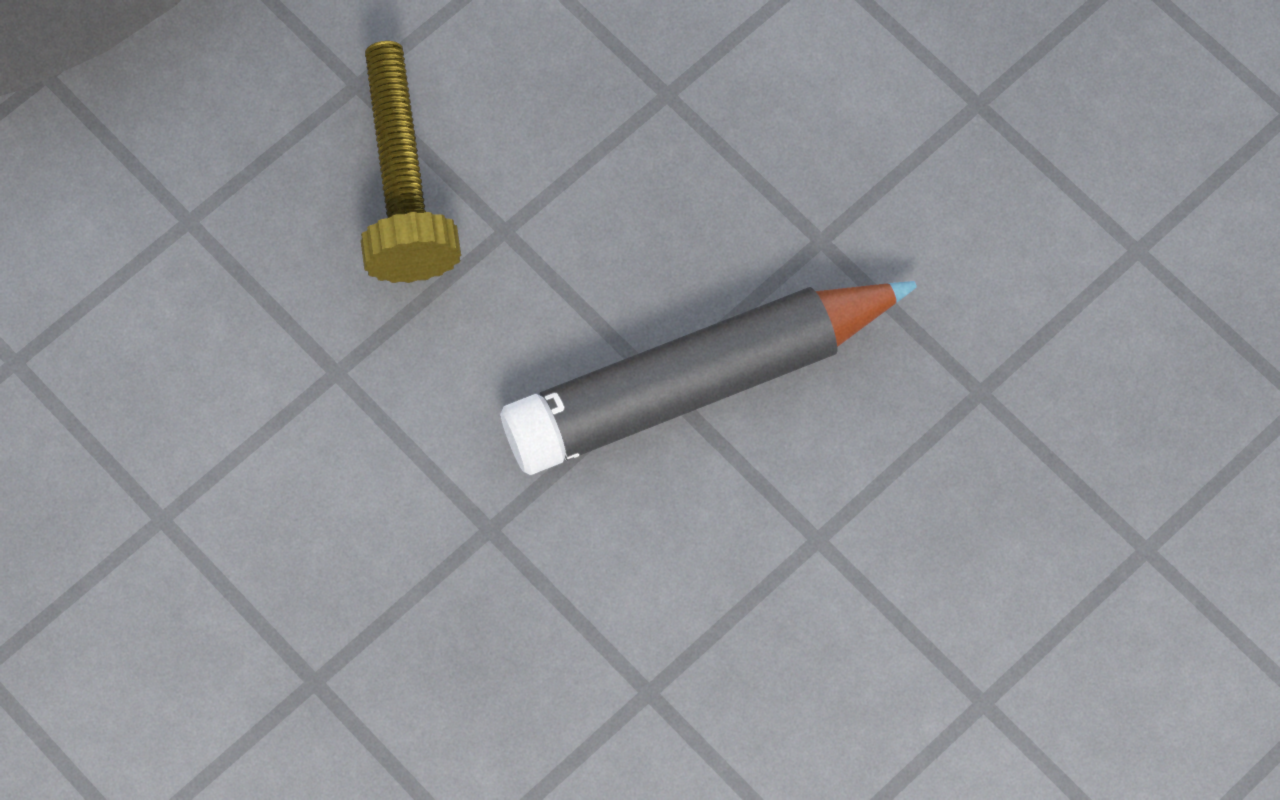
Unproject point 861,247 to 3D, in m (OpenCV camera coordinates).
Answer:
(0.044, -0.030, 0.645)

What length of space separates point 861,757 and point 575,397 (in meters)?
0.09

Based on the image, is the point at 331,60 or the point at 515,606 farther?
the point at 331,60

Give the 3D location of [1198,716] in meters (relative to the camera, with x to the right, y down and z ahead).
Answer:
(0.105, 0.060, 0.610)

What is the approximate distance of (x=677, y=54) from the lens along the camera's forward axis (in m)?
0.66

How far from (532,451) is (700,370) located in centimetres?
3.6

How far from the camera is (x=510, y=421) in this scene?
0.62 meters

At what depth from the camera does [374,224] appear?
62.9 cm

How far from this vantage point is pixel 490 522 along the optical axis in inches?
24.54

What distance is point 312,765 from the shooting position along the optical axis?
23.83 inches

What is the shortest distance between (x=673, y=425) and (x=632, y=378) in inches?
0.66

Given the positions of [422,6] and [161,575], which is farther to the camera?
[422,6]

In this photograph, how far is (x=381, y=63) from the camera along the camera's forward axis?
2.117 ft

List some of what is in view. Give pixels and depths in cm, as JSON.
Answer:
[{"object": "bolt", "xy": [407, 222], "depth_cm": 62.6}]

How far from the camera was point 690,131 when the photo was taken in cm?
65.5

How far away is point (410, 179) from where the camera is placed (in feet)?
2.09

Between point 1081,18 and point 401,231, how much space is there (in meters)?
0.15

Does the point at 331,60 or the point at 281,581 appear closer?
the point at 281,581
